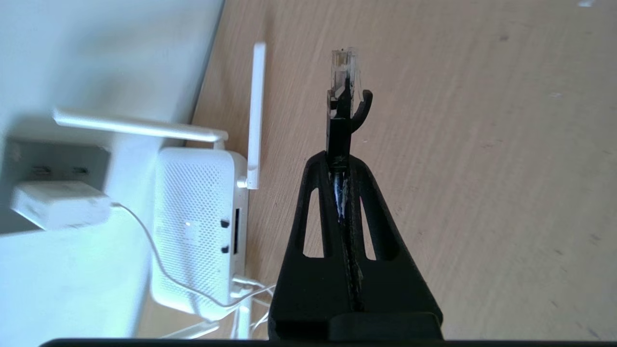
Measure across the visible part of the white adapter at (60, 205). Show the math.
True size ≈ 4.6 cm
Edge pixels: (60, 180), (60, 229)
Apparent size = 229 - 180 = 49 px
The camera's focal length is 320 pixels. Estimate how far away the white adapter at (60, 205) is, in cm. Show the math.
Depth = focal length · true size / apparent size = 320 · 4.6 / 49 = 30.0 cm
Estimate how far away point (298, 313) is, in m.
0.068
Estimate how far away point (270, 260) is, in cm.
38.1
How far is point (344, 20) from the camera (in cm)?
34.0
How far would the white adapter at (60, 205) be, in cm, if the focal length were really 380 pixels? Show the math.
Depth = focal length · true size / apparent size = 380 · 4.6 / 49 = 35.7 cm
